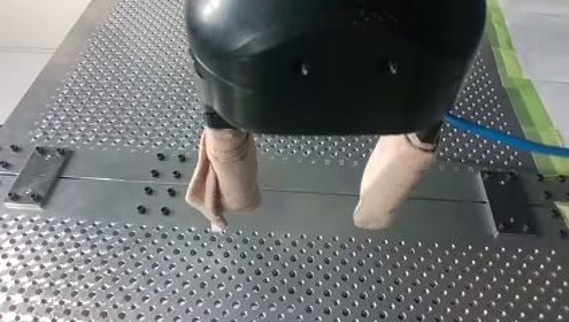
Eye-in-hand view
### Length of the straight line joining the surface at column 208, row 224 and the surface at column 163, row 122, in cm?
Just about 20.6cm.

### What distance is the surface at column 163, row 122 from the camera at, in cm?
63.0cm, roughly.

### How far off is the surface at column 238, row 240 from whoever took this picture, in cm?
The camera is 49.9cm from the surface at column 238, row 240.

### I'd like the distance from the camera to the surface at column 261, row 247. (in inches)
Approximately 19.5in.

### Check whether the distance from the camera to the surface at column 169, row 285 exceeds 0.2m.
Yep.

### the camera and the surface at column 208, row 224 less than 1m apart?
Yep.

